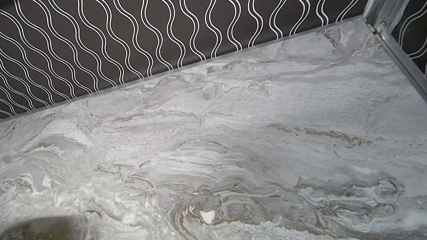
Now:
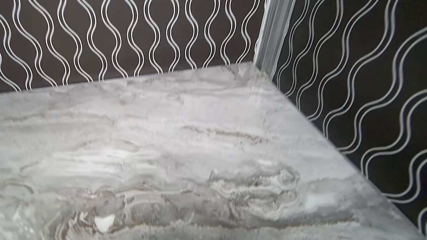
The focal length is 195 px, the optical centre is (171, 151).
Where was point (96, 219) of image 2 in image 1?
[201, 212]
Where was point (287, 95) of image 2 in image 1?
[412, 57]
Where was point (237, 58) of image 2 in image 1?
[340, 12]
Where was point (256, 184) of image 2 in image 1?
[348, 195]
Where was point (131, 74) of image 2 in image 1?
[208, 55]
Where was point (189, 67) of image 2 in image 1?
[274, 35]
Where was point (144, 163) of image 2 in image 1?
[233, 165]
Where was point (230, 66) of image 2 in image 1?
[328, 31]
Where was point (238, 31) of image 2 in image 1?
out of view
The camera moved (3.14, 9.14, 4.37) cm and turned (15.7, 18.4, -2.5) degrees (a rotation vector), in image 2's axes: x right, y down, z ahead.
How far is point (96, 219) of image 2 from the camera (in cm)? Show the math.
Match in image 1: (201, 212)
Lens distortion: small
With the camera's turn undone = (201, 212) rotated by (-15.7, -18.4, 2.5) degrees = (133, 279)
Shift in y = 279 - 219 = 60 px
Pixels from centre = 279 - 151 = 128 px
Depth = (focal length · move down - pixels from centre · move ahead) / shift = (195 · 9.14 - 128 · 4.37) / 60 = (1782.3 - 559.36) / 60 = 1222.94 / 60 = 20.4 cm
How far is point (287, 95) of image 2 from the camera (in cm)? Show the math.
Match in image 1: (412, 57)
Lens distortion: small, but non-square pixels can throw off triangulation
Depth by eye ≈ 42.8 cm
